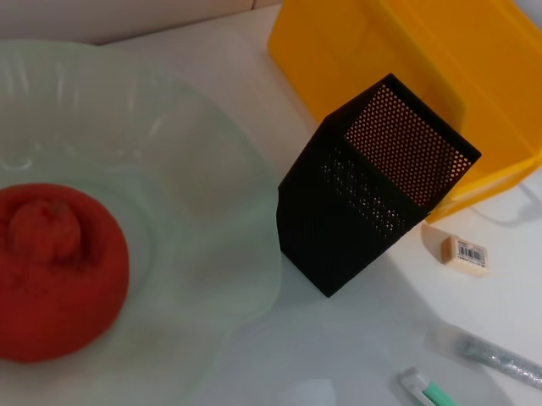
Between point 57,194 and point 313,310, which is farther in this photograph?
point 313,310

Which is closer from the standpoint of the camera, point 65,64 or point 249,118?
point 65,64

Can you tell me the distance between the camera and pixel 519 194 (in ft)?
1.537

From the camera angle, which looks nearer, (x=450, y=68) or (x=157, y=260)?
(x=157, y=260)

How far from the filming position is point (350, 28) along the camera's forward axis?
0.359 m

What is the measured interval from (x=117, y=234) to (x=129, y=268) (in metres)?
0.020

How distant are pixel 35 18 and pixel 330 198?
0.222m

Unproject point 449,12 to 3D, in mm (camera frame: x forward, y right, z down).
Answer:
(429, 151, -160)

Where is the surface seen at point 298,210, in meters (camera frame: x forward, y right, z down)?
(0.314, 0.020, 0.003)

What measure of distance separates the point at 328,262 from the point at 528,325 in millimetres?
179

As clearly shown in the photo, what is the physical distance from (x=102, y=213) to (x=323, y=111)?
0.213m

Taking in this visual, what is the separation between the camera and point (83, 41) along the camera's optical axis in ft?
1.243

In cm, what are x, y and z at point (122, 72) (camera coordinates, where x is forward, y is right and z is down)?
(31.6, -8.7, -8.1)

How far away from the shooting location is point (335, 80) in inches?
15.37

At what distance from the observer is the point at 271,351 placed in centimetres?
30.5

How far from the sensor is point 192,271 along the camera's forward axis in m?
0.308

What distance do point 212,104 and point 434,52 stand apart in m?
0.231

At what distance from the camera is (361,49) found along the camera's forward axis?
358mm

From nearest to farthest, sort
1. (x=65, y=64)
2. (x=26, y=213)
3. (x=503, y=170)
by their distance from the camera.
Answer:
(x=26, y=213) → (x=65, y=64) → (x=503, y=170)

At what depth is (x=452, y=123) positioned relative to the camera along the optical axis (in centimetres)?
30.8

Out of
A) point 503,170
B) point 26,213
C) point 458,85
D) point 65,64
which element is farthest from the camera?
point 458,85

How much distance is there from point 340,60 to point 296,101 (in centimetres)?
6.2

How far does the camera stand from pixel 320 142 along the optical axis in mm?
278
